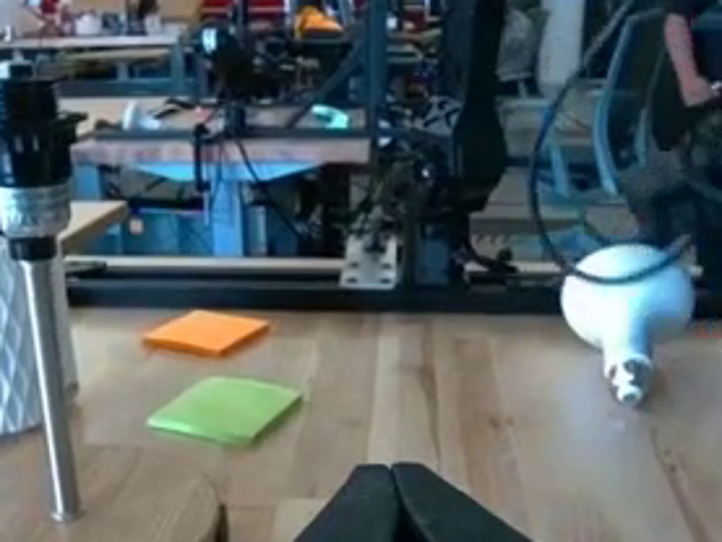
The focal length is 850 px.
> Depth reading at the surface at (392, 199)? Answer in cm.
75.4cm
> What's the camera depth reading for the lightbulb near (624, 306)? Answer in cm.
56.7cm
> Could you estimate how far the surface at (465, 220) is from the camera? Answer in cm.
75.5cm
